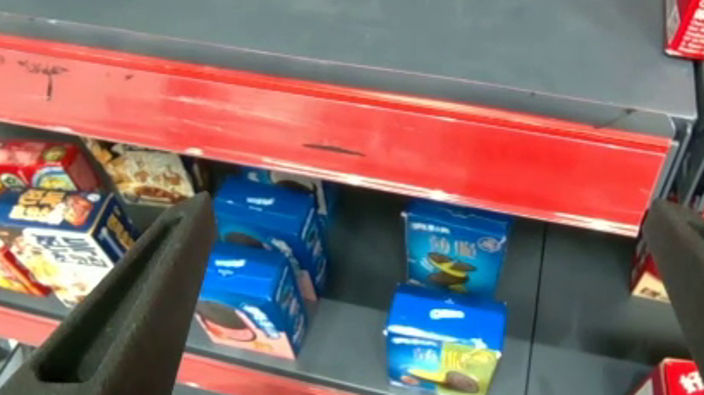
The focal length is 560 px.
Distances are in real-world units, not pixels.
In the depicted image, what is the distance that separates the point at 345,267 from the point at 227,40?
439mm

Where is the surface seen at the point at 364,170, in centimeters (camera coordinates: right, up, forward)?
(0.6, 1.1, 24.0)

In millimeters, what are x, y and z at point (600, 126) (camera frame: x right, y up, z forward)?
(92, 27, 204)

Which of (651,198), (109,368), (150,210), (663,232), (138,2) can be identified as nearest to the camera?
(109,368)

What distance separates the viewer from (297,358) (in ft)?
1.933

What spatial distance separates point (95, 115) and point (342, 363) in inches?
15.37

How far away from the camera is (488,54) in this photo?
22.9cm

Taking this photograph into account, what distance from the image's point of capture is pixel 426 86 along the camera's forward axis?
0.224 metres

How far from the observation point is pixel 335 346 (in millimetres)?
592

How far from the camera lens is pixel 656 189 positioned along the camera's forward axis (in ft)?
0.680

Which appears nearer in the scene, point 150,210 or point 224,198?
point 224,198

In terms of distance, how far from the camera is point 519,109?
0.700 ft

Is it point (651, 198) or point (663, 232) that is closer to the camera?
point (663, 232)

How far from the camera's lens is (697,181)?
0.668 ft

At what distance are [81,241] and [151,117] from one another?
1.061ft

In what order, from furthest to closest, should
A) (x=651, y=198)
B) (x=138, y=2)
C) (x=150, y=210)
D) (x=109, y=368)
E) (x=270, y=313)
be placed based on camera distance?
(x=150, y=210), (x=270, y=313), (x=138, y=2), (x=651, y=198), (x=109, y=368)

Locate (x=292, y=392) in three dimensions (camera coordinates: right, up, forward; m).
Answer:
(-0.062, -0.208, 0.592)

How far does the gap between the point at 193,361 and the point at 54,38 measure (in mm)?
419

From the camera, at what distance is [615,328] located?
567 millimetres

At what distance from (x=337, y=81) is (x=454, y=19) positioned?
0.059 m

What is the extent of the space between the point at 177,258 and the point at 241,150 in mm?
156

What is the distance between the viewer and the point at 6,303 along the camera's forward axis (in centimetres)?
66.0
